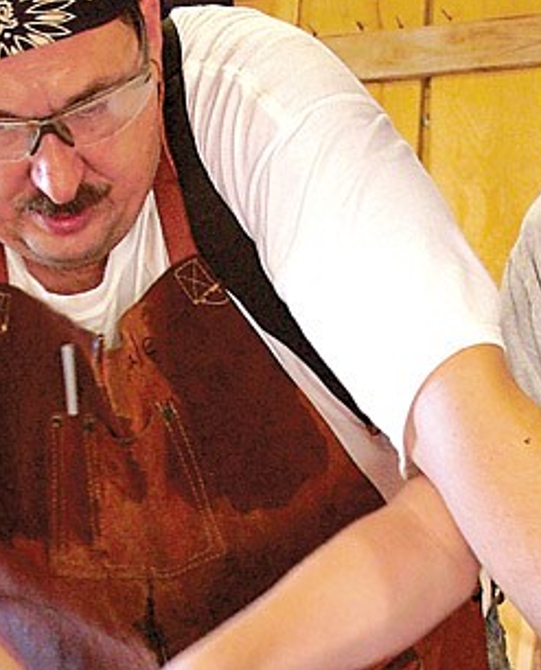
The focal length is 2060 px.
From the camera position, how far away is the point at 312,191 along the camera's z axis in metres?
1.93

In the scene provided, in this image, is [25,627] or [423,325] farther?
[25,627]

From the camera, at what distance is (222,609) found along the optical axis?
2.08 m

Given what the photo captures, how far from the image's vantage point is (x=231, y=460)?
2077 millimetres

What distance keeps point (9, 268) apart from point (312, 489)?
14.7 inches

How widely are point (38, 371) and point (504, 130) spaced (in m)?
3.57

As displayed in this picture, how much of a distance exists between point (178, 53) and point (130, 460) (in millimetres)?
414

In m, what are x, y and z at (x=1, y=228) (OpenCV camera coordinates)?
(-0.26, -0.10, 2.02)

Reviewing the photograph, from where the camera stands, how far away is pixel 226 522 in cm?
208

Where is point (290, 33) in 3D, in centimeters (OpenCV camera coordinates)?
(2, -30, 210)

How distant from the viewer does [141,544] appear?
2.09 m

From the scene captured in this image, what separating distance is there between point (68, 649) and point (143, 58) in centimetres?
61

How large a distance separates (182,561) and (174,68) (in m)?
0.50

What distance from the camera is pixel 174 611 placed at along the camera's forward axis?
2.09 meters

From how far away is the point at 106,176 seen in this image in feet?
6.49

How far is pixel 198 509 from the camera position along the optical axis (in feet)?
6.83

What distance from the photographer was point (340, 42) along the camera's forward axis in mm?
5816

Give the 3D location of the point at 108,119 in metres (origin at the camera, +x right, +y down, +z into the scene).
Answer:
(-0.15, -0.20, 1.96)

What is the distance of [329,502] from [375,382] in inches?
10.4
